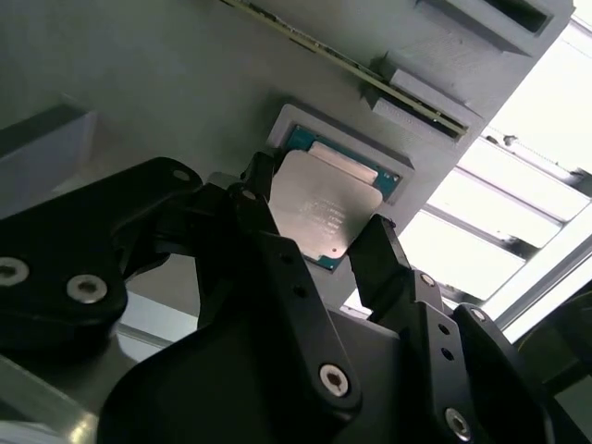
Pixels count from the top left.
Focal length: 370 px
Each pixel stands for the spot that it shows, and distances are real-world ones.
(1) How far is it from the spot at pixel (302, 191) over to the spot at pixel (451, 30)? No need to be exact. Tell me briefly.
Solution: Approximately 78 millimeters.
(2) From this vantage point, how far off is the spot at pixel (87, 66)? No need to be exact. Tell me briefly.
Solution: Somewhere near 140 millimeters.
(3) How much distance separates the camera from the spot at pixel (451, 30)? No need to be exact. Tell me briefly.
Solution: About 126 millimeters from the camera.
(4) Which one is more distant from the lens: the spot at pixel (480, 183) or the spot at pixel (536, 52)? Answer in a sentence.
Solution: The more distant is the spot at pixel (480, 183).
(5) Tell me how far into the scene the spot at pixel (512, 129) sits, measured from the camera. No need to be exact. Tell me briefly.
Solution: Approximately 151 millimeters.
